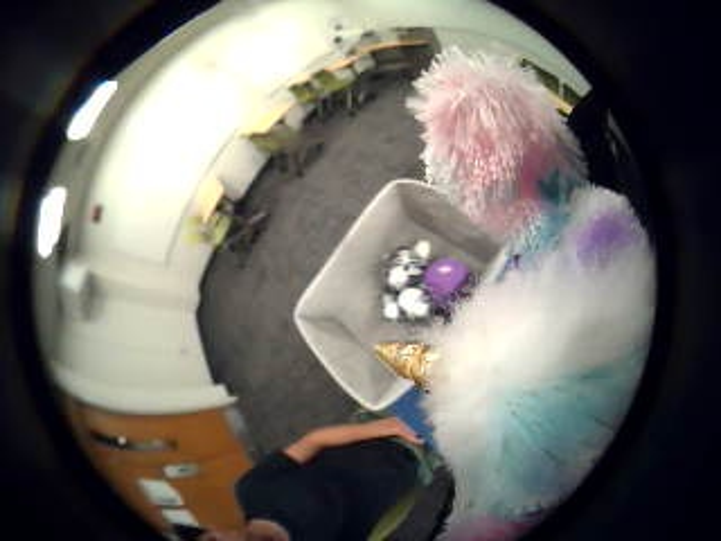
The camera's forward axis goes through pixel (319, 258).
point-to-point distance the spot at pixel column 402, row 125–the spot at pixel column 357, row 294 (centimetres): 195
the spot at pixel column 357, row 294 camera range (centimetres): 43
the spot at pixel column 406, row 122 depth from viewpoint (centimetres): 141
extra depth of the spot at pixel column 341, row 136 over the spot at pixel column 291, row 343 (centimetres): 49
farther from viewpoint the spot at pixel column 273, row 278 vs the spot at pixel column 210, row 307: spot at pixel column 210, row 307
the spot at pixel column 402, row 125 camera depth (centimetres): 143
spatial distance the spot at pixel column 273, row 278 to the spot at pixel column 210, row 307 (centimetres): 120
